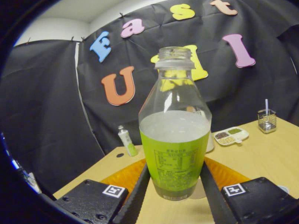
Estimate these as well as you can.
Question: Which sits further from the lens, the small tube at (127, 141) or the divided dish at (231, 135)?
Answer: I think the small tube.

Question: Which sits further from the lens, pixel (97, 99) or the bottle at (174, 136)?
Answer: I think pixel (97, 99).

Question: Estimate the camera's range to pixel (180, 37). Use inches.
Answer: It's roughly 25.2 inches from the lens.

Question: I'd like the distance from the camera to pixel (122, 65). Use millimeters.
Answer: About 844 millimeters.

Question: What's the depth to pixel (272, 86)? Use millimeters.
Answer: About 448 millimeters from the camera.

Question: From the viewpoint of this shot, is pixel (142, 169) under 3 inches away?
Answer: no

